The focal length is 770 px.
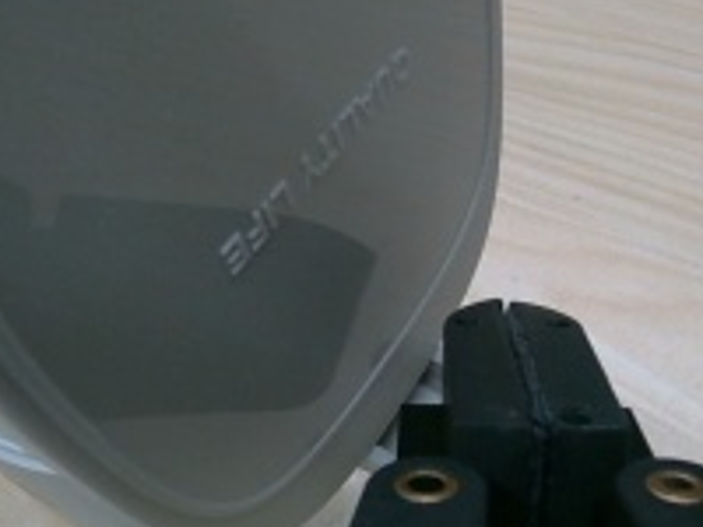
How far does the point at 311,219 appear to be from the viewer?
0.083 m

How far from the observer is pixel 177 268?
71 millimetres

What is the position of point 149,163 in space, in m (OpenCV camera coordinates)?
(-0.016, -0.008, 0.066)

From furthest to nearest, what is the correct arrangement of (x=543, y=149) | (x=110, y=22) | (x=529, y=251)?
(x=543, y=149)
(x=529, y=251)
(x=110, y=22)

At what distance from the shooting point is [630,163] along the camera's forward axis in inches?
10.38

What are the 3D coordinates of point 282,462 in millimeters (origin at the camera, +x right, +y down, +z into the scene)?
(-8, 24, 91)

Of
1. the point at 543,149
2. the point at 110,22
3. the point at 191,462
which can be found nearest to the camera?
the point at 110,22

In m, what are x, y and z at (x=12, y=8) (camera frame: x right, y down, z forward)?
(-0.022, -0.017, 0.054)

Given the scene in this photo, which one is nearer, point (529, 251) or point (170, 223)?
point (170, 223)

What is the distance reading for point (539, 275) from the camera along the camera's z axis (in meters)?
0.241

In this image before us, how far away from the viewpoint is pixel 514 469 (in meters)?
0.077

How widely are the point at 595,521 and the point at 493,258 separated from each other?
0.591 ft

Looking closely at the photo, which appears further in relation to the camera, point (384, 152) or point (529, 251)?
point (529, 251)

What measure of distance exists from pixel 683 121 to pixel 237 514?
0.793ft

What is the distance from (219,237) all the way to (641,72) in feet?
0.874

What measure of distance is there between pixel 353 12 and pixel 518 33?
27.5 cm

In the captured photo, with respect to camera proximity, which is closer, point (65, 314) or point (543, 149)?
point (65, 314)

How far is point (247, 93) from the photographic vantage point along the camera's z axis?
0.072 meters

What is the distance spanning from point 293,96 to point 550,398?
0.135 feet

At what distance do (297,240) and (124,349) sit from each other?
2.2 centimetres

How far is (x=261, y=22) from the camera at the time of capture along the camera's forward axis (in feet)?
0.231

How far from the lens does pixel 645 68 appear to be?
29.7 centimetres

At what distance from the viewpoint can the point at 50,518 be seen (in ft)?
0.748
